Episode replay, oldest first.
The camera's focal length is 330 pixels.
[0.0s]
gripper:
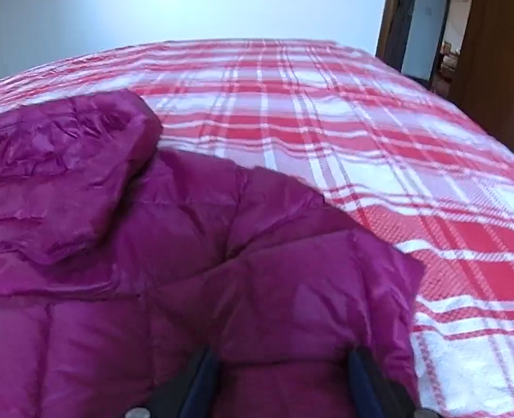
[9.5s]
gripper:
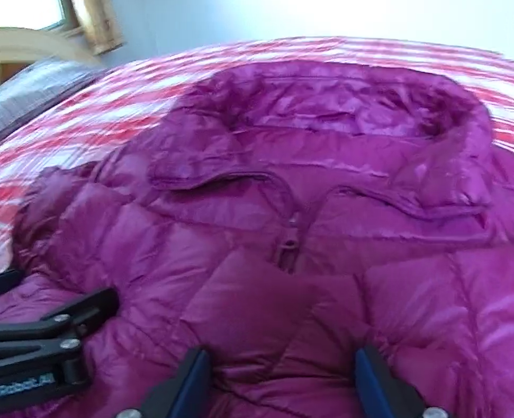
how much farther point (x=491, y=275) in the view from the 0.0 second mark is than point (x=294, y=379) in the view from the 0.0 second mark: 6.0 centimeters.
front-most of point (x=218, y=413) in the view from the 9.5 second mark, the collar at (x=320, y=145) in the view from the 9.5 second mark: Point (x=218, y=413) in the view from the 9.5 second mark.
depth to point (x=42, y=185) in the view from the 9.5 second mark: 21.6 centimeters.
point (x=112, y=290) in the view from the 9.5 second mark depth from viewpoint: 15.0 centimeters.
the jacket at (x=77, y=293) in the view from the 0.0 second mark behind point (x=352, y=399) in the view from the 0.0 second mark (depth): 3.8 centimeters.
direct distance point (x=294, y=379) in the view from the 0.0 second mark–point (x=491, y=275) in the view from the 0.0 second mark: 14.6 centimeters.
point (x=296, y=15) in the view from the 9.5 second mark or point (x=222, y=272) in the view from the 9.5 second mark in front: Point (x=222, y=272) in the view from the 9.5 second mark.
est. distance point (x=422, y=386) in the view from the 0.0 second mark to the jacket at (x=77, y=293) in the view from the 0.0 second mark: 15.6 centimeters.
